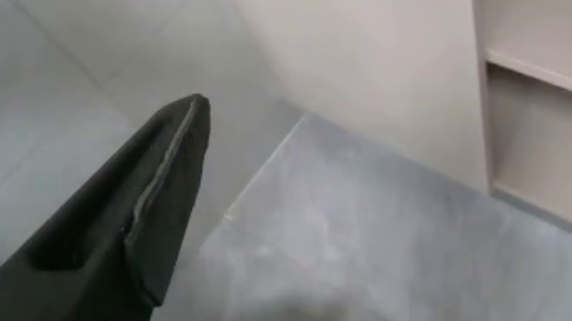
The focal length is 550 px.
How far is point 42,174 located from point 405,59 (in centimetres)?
48.3

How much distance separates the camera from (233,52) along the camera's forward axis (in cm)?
88.5

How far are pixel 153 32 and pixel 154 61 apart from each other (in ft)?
0.137

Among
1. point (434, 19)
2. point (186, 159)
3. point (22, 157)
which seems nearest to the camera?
point (186, 159)

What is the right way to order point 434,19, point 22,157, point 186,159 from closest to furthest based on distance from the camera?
point 186,159 → point 434,19 → point 22,157

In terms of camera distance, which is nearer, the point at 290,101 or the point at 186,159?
the point at 186,159

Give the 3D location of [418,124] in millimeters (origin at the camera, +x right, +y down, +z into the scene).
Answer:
(181, -49, 727)

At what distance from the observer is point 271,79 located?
3.124 feet

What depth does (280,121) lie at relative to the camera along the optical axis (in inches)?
41.06

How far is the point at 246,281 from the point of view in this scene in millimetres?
971

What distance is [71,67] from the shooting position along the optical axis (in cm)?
71.5

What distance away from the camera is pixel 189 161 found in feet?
0.373

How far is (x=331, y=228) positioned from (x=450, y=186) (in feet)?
0.709

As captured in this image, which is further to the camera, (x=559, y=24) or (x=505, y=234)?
(x=505, y=234)

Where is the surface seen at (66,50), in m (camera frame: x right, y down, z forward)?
(-0.258, -0.133, 0.701)

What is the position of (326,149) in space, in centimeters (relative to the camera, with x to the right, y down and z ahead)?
(8.0, -2.1, 103.4)

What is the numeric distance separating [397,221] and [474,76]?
0.415 metres

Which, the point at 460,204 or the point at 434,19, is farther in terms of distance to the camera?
the point at 460,204

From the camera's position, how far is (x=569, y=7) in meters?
0.532

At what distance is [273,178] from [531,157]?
0.478m

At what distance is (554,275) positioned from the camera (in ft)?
2.562

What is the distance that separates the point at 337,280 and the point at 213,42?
1.394 ft

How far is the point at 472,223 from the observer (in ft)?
2.839
